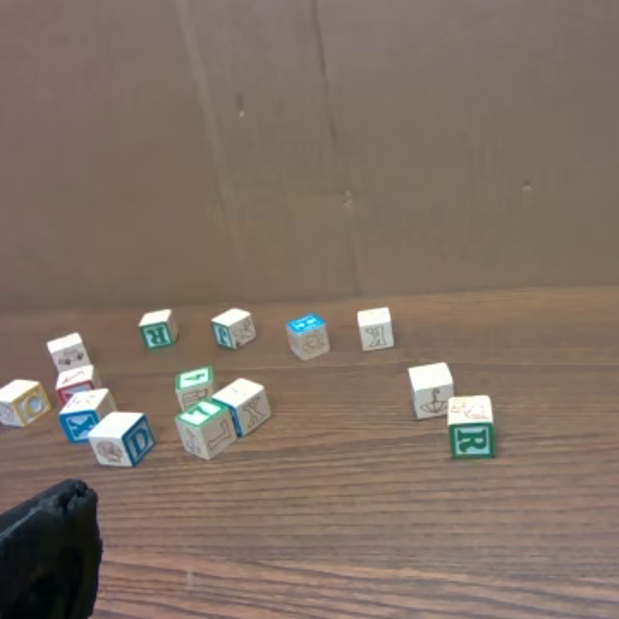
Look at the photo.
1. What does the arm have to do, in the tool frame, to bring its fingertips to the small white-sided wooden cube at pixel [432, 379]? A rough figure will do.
Move the gripper 3 centimeters to the right, 15 centimeters down and 29 centimeters forward.
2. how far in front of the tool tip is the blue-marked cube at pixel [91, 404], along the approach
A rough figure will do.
Still 31 centimeters.
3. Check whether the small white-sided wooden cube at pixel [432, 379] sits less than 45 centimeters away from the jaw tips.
yes
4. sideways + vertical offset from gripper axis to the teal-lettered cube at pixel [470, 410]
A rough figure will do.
The in-plane displacement from the gripper axis to the teal-lettered cube at pixel [470, 410] amounts to 5 centimeters to the right and 15 centimeters down.
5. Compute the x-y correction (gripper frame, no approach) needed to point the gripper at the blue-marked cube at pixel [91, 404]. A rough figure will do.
To center the blue-marked cube at pixel [91, 404] on the tool axis, the gripper moves 25 centimeters to the left and 19 centimeters down.
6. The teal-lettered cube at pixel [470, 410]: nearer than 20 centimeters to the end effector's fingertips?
no
